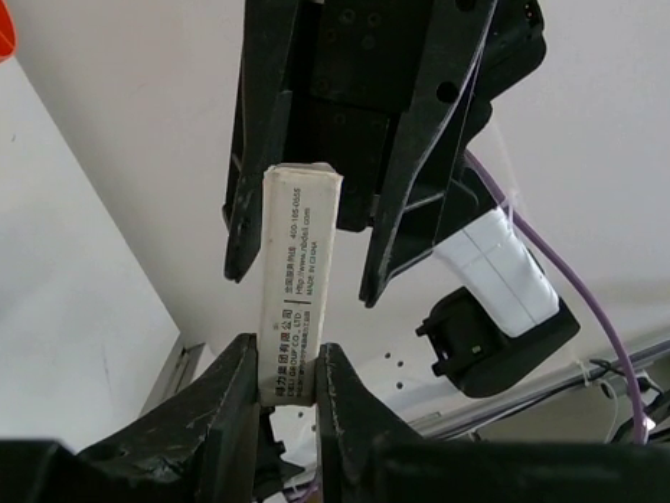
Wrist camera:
Estimate the distance that separates the spot at pixel (239, 25) and the spot at pixel (179, 469). Report lengths in inches. Format: JSON
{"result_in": 31.4}
Estimate the distance that separates the spot at pixel (391, 322) and the spot at pixel (43, 111). Report lengths in inches. Format: JSON
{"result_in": 22.8}
Estimate the distance that separates the spot at pixel (150, 297) and the spot at pixel (216, 95). Report lengths in inches. Format: JSON
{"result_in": 11.8}
How far into the scene is the spot at pixel (150, 297), counting from the camera? Report lengths in inches. Format: JSON
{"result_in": 31.5}
Distance from camera: which is greater, the spot at pixel (391, 322) or the spot at pixel (179, 469)? Format: JSON
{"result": "spot at pixel (391, 322)"}
Nearer to camera: the spot at pixel (216, 95), or the spot at pixel (466, 237)? Format: JSON
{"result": "spot at pixel (466, 237)"}
the depth at the spot at pixel (43, 111)? Report lengths in inches. Format: JSON
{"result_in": 28.9}
